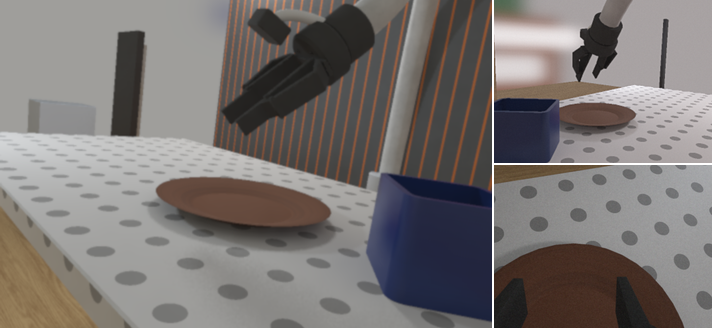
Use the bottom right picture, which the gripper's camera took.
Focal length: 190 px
If you measured from the camera, would the point at (551,272) or the point at (573,218) be closer?
Answer:
the point at (551,272)
Are the camera and the point at (616,237) separated by more than 200mm? (yes/no)
Answer:
yes
Tell me how far into the scene the point at (544,294) sits, measured from the camera. In mm, please. No need to be exact.
Answer:
211mm
Find the distance between the point at (688,271) and the point at (551,272). In mm, please. No need to be exact.
Answer:
184mm
Find out if the point at (706,243) is farther than 100mm from the camera
(yes/no)
Answer:
yes
Find the real distance, not the image one, between the point at (706,243) and the point at (573,218). In mm, please. No need to be exact.
Answer:
204mm
Does the point at (519,258) or the point at (688,271) sit farther from the camera?
Answer:
the point at (688,271)
Measure the point at (544,294) to the point at (616,237), straight line. In mm, please. No need to be exact.
Answer:
122mm
